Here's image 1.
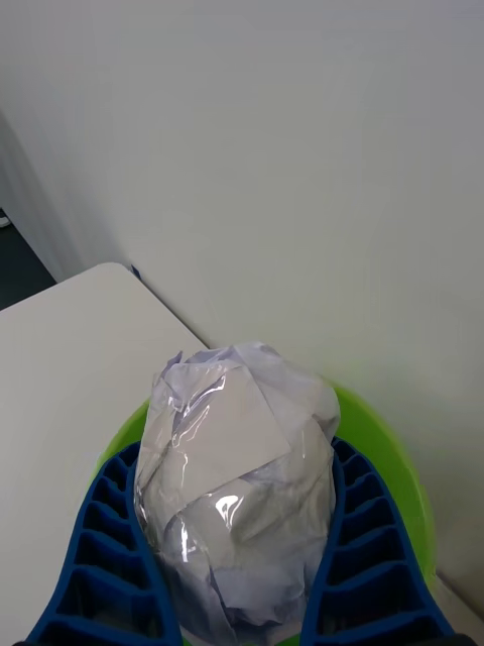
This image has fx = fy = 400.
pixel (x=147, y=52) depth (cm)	34.1
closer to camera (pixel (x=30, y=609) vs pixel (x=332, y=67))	pixel (x=332, y=67)
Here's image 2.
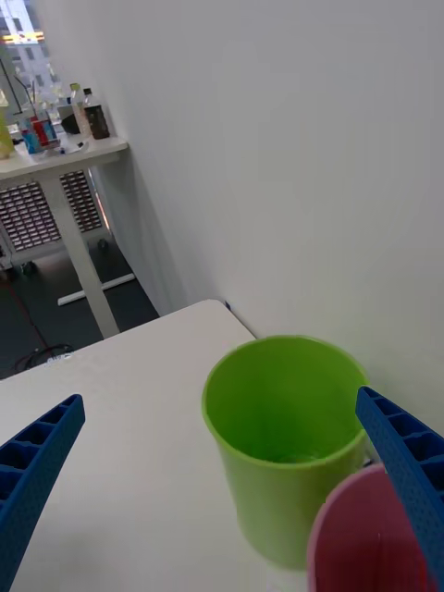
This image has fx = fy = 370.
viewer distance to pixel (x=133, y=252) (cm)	238.2
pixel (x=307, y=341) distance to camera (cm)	41.0
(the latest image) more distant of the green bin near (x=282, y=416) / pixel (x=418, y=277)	green bin near (x=282, y=416)
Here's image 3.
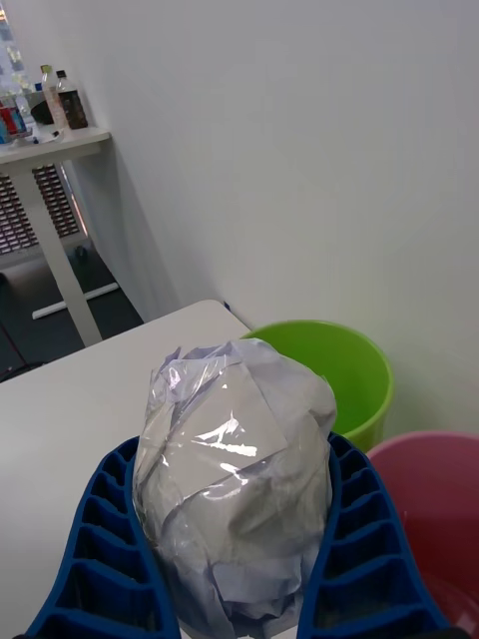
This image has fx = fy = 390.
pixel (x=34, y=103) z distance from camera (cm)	171.3
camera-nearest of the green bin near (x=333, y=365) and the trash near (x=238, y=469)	trash
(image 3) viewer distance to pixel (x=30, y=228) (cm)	315.2
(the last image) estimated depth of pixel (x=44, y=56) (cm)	173.8
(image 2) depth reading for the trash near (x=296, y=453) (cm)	50.7
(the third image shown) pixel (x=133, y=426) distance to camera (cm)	63.3
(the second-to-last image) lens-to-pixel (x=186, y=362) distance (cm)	74.0
